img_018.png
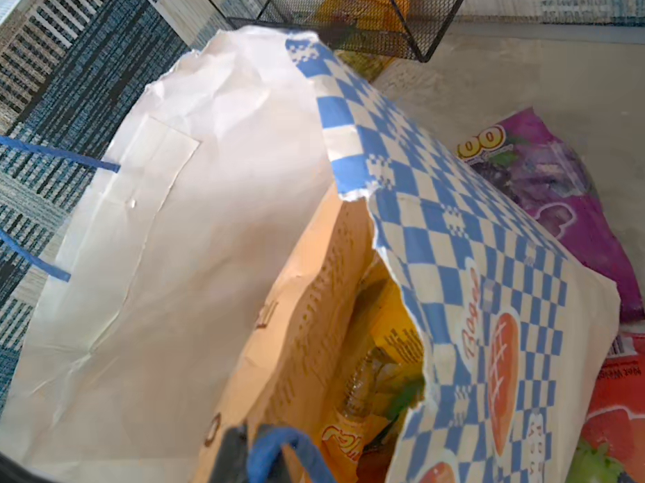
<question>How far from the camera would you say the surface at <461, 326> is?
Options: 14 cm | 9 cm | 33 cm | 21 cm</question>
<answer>14 cm</answer>
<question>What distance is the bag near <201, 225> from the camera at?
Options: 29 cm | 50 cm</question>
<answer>29 cm</answer>
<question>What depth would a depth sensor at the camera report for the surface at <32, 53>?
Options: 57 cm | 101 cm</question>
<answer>57 cm</answer>
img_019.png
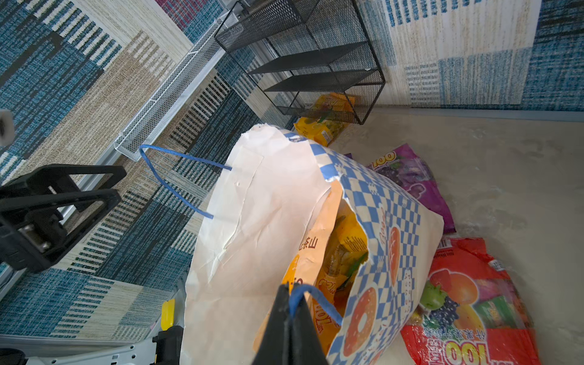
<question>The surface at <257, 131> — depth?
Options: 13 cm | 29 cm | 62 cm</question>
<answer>29 cm</answer>
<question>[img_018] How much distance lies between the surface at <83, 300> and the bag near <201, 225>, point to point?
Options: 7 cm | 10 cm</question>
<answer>10 cm</answer>
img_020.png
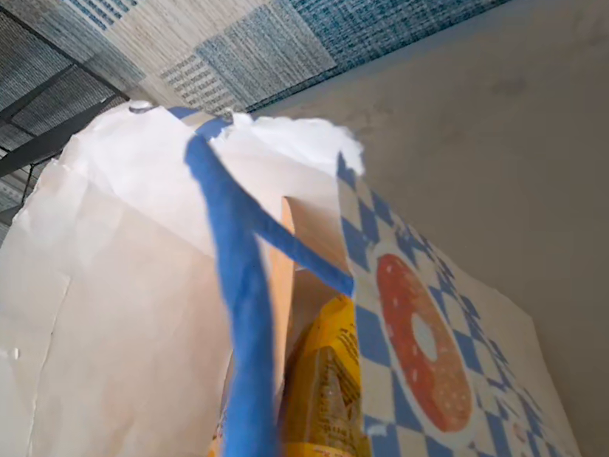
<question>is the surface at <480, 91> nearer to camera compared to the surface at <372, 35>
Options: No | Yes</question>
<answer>Yes</answer>
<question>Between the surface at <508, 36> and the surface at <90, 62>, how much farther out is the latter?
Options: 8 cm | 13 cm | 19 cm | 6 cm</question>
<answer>13 cm</answer>
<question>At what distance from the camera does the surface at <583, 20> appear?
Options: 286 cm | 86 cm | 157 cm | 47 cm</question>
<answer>47 cm</answer>
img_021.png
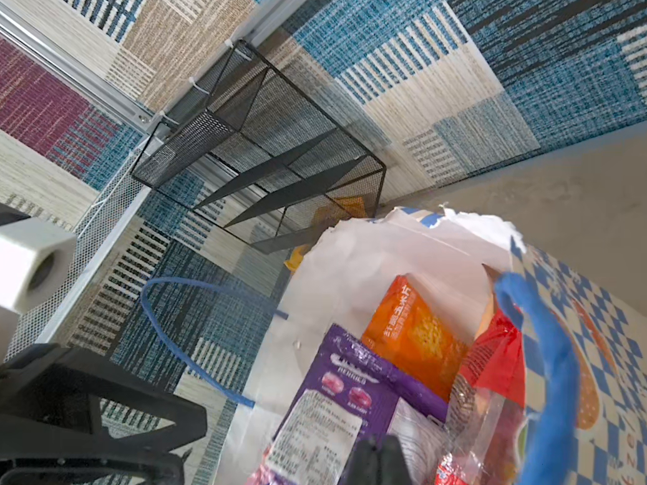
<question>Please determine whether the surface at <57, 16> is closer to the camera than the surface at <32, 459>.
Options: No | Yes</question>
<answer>No</answer>
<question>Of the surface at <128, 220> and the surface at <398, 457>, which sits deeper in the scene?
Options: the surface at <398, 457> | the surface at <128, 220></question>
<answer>the surface at <128, 220></answer>
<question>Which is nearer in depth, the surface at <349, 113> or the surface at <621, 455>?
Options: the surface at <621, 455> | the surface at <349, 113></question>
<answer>the surface at <621, 455></answer>
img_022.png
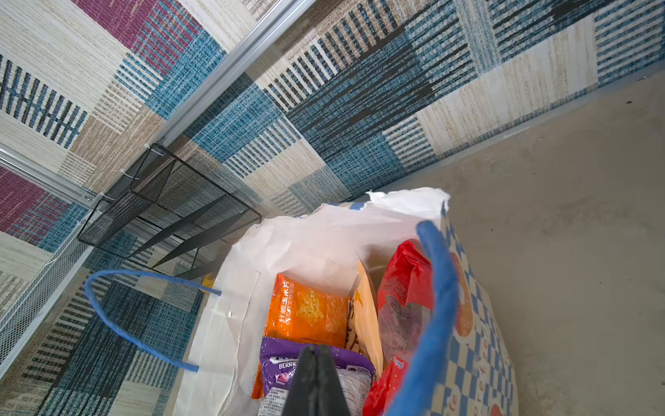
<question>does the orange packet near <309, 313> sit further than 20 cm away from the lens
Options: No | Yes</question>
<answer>Yes</answer>
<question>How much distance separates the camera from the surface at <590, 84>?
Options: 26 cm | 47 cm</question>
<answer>47 cm</answer>
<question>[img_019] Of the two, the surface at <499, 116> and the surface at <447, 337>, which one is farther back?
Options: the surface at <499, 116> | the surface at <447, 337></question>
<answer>the surface at <499, 116></answer>
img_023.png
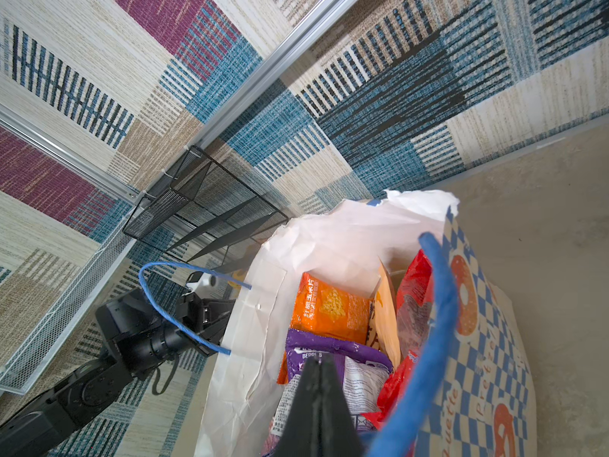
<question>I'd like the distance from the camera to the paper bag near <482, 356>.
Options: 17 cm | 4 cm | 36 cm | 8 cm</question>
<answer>17 cm</answer>
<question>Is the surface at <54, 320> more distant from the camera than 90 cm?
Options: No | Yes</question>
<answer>No</answer>
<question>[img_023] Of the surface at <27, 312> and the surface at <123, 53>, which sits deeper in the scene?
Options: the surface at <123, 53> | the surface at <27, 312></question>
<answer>the surface at <27, 312></answer>
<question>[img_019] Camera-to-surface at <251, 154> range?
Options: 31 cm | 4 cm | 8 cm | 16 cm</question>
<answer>31 cm</answer>
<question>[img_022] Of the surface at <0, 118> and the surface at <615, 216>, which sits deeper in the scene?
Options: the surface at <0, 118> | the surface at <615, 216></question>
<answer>the surface at <0, 118></answer>
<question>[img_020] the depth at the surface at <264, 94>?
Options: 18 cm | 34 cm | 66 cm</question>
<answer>66 cm</answer>
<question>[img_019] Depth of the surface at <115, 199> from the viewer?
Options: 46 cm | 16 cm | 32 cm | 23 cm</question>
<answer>23 cm</answer>
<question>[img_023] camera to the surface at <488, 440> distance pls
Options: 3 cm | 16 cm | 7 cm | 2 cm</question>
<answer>16 cm</answer>
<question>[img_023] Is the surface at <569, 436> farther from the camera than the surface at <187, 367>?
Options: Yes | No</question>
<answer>No</answer>
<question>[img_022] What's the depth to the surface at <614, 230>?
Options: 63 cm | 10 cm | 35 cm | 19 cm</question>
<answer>35 cm</answer>
